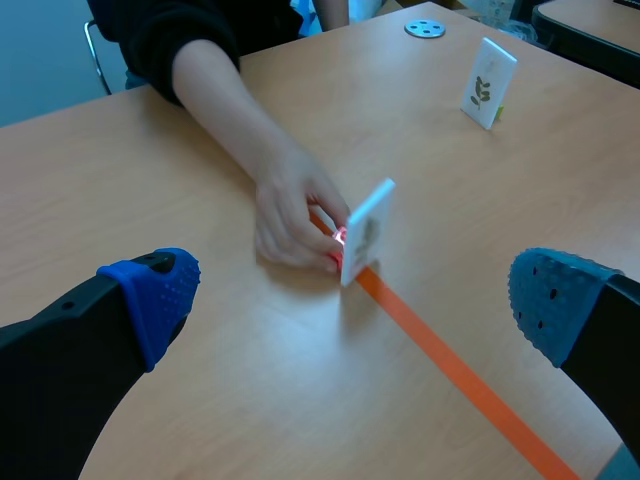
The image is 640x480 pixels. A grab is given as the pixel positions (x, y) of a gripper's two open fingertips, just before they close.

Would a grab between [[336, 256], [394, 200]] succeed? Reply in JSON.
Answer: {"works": true}

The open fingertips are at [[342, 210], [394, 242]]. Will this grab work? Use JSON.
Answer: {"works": true}

